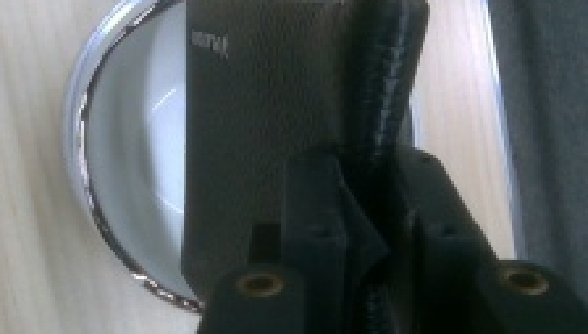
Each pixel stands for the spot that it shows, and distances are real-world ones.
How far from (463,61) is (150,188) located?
0.225 m

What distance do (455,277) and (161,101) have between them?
21.5 cm

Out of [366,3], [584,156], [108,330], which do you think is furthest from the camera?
[584,156]

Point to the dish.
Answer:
(93,122)

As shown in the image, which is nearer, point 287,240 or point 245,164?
point 287,240

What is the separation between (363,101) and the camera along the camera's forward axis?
0.097 meters

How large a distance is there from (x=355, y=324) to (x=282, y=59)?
67 millimetres

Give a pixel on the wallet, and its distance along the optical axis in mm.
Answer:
(271, 140), 143 mm

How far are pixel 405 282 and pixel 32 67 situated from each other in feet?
0.756

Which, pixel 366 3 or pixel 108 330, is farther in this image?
pixel 108 330

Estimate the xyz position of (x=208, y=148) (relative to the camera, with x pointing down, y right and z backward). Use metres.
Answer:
(-0.006, -0.027, -0.180)

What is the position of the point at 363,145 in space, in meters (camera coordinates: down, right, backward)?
(-0.004, 0.012, -0.099)

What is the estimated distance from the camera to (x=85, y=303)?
274mm

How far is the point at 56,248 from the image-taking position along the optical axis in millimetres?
267

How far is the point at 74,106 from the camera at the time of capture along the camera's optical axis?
26.7 centimetres

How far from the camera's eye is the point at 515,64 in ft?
4.885

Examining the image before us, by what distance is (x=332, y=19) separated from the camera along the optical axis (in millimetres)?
103

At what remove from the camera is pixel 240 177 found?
0.539 ft

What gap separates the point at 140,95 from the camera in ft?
0.860
